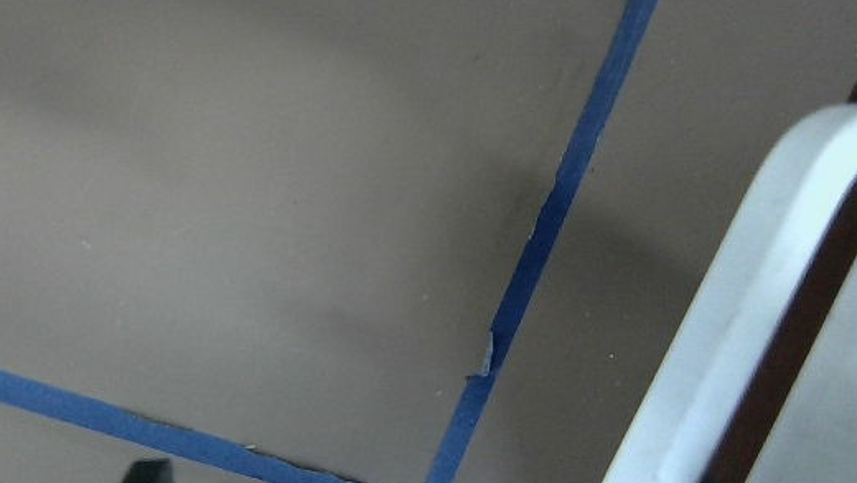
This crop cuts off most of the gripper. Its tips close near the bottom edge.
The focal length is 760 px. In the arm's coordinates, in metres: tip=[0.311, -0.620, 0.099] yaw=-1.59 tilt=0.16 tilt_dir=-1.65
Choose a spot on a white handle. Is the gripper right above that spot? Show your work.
White handle: pixel (735, 340)
Where the gripper would land: (334, 336)
Offset right in the image: about 0.054 m
Offset up in the image: about 0.034 m
Image right, in the arm's axes = (cos(yaw), sin(yaw)) = (cos(-1.59), sin(-1.59)) = (-0.019, -1.000)
Image up, in the arm's axes = (-sin(yaw), cos(yaw)) = (1.000, -0.019)
Move = offset right * image right + offset up * image up = 0.054 * (-0.019, -1.000) + 0.034 * (1.000, -0.019) = (0.033, -0.055) m
Target = tip + move = (0.311, -0.620) + (0.033, -0.055) = (0.344, -0.675) m
Distance to move = sqrt(0.033^2 + (-0.055)^2) = 0.064 m
Lined up (within 0.02 m)? 0.064 >= 0.02, so no
